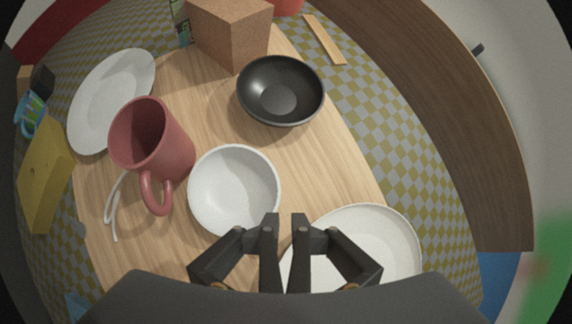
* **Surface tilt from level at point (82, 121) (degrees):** 23
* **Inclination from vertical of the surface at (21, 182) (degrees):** 90
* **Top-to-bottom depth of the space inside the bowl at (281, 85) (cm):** 2.9
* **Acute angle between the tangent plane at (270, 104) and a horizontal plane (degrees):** 0
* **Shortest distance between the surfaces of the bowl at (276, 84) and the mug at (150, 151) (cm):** 6.6
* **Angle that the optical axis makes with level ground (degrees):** 72
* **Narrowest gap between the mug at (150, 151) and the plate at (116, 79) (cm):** 3.6
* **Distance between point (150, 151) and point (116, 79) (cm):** 16.5
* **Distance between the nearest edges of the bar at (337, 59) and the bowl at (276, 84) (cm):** 7.2
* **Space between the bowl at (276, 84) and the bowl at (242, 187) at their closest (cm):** 2.9
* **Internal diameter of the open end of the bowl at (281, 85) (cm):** 10.0
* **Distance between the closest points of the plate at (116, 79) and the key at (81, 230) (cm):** 9.3
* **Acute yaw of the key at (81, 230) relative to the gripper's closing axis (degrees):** 20
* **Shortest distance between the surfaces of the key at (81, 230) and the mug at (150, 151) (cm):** 14.1
